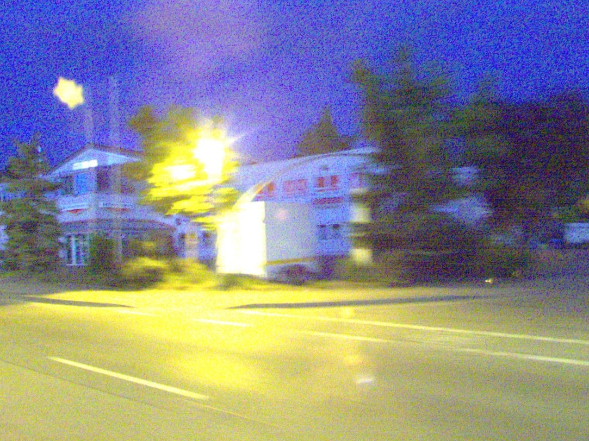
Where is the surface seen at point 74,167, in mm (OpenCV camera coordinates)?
(-20550, -4836, 50136)

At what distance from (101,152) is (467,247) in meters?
39.2

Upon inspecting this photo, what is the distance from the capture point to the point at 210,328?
385 inches

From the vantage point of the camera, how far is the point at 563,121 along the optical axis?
18503 mm

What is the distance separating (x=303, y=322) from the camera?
404 inches

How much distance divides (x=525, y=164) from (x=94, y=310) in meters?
14.3

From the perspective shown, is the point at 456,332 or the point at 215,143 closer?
the point at 456,332

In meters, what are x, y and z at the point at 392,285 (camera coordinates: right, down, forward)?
(2.73, 1.77, 15.26)

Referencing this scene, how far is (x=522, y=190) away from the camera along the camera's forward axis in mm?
19251

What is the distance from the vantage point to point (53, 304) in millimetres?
15095

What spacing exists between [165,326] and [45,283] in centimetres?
1256

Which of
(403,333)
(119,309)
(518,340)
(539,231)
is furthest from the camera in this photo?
(539,231)

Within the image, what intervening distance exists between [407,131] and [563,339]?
425 inches

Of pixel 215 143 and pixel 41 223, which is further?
pixel 41 223

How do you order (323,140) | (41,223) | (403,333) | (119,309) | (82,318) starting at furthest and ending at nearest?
1. (323,140)
2. (41,223)
3. (119,309)
4. (82,318)
5. (403,333)

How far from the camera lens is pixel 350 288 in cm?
1484

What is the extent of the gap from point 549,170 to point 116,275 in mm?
15182

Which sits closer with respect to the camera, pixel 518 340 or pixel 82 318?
pixel 518 340

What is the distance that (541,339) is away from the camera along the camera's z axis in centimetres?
808

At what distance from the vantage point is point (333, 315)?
1110cm

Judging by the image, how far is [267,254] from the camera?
16.2 meters

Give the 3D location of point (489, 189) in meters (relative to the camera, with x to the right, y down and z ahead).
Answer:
(6.72, -1.01, 19.06)

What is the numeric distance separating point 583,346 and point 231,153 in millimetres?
12918
